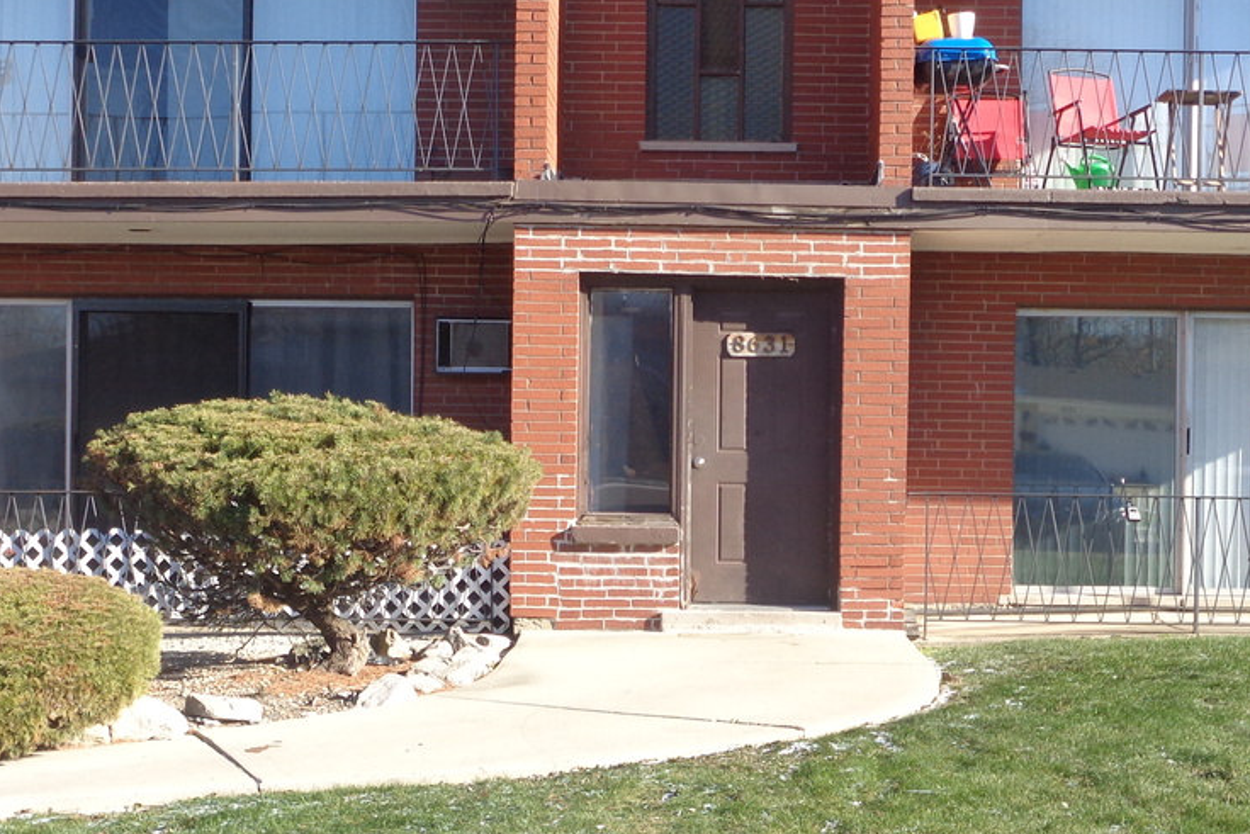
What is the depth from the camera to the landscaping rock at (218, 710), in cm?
914.1
